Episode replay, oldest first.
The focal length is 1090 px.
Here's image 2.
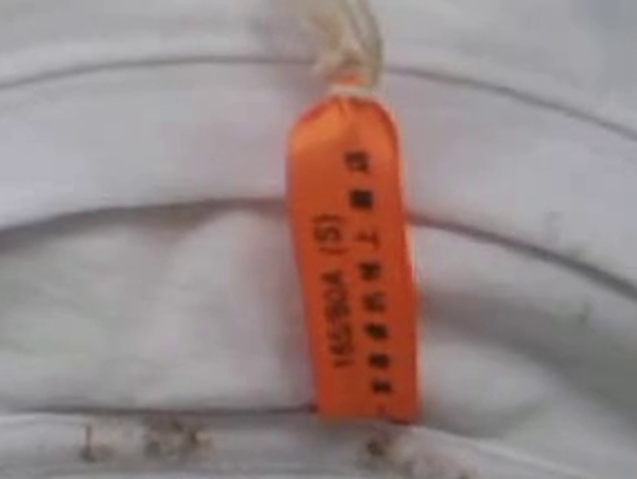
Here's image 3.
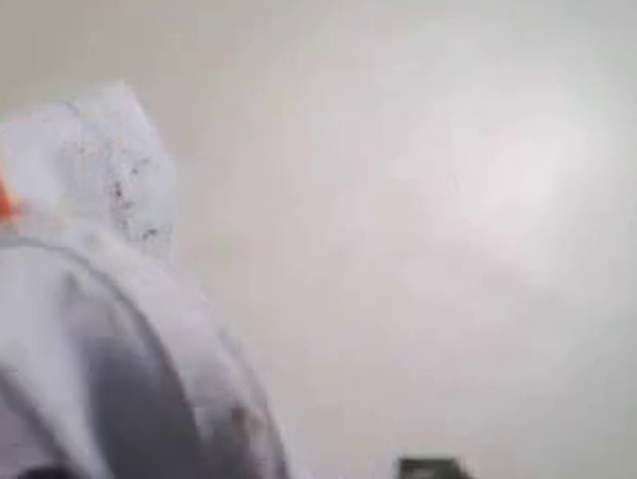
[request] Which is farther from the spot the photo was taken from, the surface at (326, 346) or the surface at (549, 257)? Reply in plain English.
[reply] The surface at (549, 257), by depth.
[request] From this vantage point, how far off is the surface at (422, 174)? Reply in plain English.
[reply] About 13.8 in from the camera.
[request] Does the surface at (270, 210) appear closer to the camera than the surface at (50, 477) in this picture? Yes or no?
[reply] No.
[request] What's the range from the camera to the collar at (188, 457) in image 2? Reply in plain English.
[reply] Around 6.1 in.
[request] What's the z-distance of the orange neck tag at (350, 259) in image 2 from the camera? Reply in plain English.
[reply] About 5.3 in.
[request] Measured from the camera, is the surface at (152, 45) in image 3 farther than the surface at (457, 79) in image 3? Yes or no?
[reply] No.
